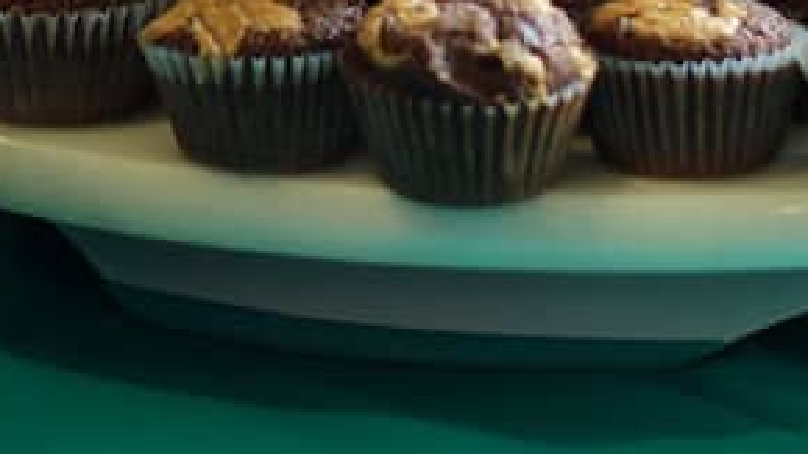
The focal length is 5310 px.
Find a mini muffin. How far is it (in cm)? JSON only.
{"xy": [469, 90], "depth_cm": 102.6}
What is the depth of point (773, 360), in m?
1.076
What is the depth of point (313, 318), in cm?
108.5
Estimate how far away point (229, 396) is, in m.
1.070
